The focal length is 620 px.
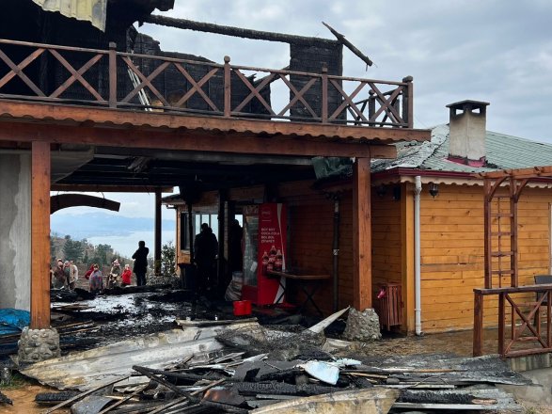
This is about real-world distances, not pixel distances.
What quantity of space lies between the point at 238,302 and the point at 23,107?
596 cm

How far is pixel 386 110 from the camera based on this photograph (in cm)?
1000

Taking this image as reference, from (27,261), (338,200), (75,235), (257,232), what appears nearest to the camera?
(27,261)

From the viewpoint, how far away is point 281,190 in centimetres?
1432

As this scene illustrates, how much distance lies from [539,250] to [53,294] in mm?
12285

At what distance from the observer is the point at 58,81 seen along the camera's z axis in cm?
1177

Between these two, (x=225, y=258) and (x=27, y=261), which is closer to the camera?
(x=27, y=261)

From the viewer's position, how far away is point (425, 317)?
10.8m

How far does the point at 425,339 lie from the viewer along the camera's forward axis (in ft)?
33.8

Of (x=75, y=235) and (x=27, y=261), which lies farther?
(x=75, y=235)

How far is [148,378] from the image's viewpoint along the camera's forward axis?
7265 mm

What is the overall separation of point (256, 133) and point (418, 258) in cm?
371

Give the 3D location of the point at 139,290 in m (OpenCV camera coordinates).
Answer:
(-4.00, 2.44, 18.20)

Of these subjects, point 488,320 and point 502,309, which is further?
point 488,320

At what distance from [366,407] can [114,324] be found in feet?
22.4

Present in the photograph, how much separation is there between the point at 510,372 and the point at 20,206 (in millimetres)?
7743

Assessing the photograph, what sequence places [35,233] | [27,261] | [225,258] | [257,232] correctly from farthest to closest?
1. [225,258]
2. [257,232]
3. [27,261]
4. [35,233]

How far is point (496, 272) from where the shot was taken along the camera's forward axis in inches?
374

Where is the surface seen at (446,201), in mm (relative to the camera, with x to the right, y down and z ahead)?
(3014, -92, 10977)

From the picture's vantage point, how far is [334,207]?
12208mm

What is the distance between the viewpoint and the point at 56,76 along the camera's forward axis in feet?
38.7

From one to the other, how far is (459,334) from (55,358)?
6615 mm

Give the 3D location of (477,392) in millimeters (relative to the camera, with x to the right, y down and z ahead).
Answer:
(2281, 2105, 7026)
